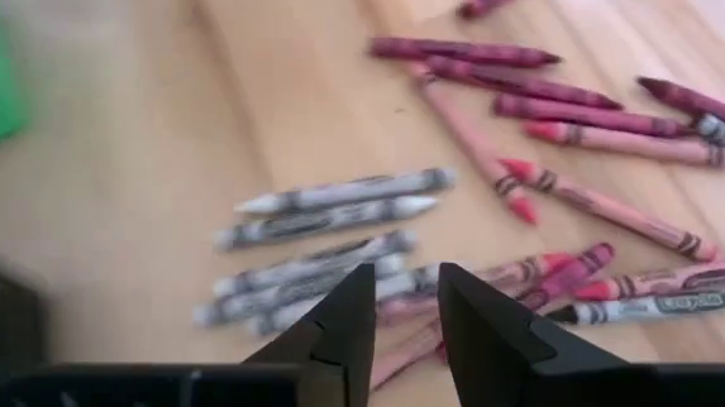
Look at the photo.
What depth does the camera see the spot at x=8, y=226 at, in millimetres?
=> 178 millimetres
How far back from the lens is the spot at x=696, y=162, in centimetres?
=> 17.6 centimetres
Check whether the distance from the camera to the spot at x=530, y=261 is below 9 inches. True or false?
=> True
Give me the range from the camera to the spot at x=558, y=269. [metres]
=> 0.159 metres
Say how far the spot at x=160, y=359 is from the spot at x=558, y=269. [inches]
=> 6.2 inches
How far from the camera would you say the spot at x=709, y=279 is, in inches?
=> 6.1 inches
